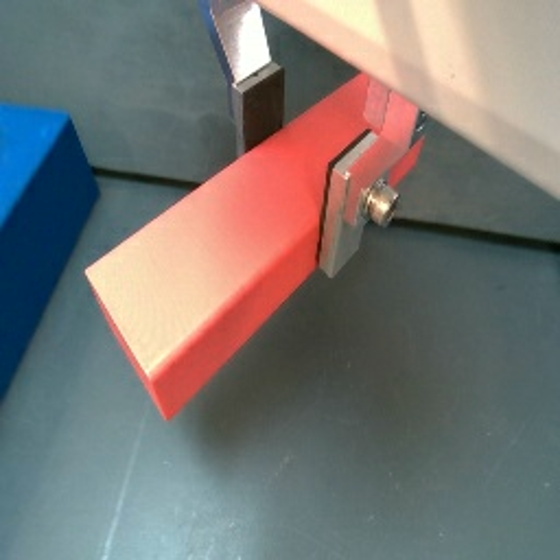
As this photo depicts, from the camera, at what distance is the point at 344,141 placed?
157 mm

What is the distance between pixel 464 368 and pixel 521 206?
0.098m

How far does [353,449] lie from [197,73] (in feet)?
0.674

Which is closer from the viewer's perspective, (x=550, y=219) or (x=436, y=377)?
(x=436, y=377)

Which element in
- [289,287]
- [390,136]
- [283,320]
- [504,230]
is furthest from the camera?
[504,230]

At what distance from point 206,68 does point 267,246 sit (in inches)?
6.10

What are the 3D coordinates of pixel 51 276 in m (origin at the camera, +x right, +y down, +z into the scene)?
(-0.138, -0.003, 0.210)

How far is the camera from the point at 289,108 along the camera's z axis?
232mm

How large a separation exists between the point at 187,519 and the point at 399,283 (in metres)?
0.160

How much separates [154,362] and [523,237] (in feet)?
0.848

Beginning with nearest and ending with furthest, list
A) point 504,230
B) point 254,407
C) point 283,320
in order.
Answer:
1. point 254,407
2. point 283,320
3. point 504,230

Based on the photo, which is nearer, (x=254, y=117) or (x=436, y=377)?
(x=254, y=117)

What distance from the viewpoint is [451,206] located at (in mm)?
231

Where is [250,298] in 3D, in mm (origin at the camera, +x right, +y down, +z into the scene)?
(-8, 4, 121)

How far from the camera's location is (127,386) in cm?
18.7

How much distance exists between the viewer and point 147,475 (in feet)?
0.545

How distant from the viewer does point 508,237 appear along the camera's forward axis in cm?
24.1

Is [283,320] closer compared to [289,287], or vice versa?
[289,287]

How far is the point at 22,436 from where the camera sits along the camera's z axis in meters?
0.173

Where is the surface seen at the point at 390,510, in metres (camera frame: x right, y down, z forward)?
(0.056, 0.081, 0.161)

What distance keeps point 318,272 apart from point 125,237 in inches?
5.13

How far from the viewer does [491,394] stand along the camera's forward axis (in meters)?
0.188

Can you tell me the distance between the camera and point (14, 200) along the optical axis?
17.9cm
